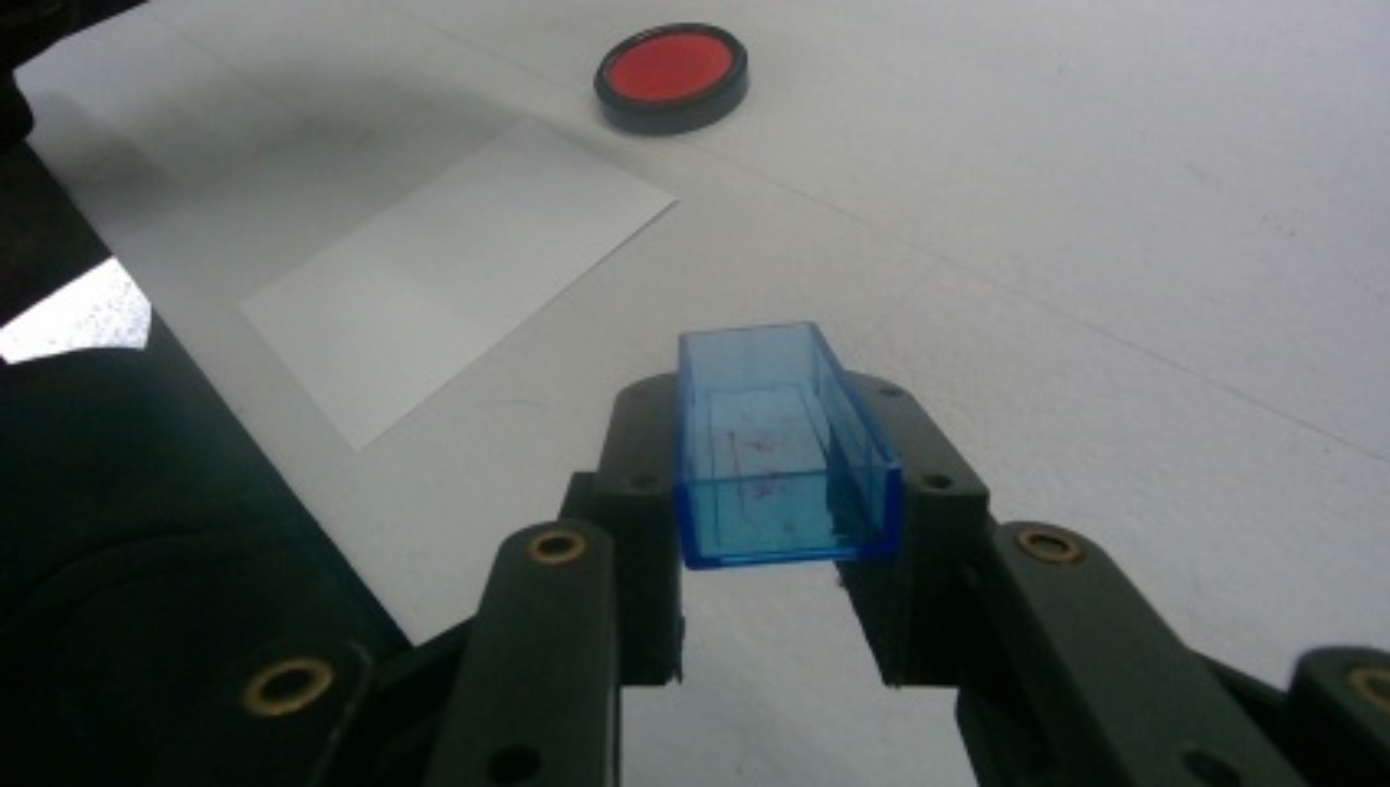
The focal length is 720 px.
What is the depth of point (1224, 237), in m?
0.229
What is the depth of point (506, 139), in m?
0.323
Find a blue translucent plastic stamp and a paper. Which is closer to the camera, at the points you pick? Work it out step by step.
Blue translucent plastic stamp: pixel (788, 473), depth ≈ 7.8 cm
Paper: pixel (388, 313), depth ≈ 26.8 cm
Comparison: 7.8 < 26.8
Answer: blue translucent plastic stamp
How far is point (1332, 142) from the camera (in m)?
0.245
